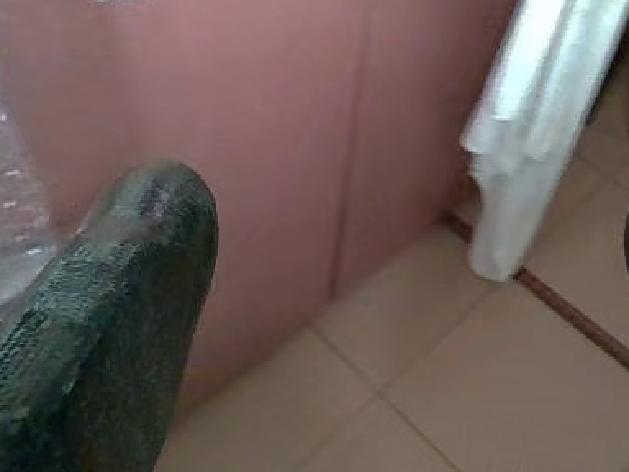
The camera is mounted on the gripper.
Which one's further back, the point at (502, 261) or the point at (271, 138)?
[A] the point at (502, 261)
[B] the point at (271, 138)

[A]

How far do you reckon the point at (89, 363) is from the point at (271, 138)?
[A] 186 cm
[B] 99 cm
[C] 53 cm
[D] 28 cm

[C]

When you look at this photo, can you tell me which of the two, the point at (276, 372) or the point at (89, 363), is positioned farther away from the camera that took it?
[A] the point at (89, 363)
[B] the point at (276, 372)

[B]

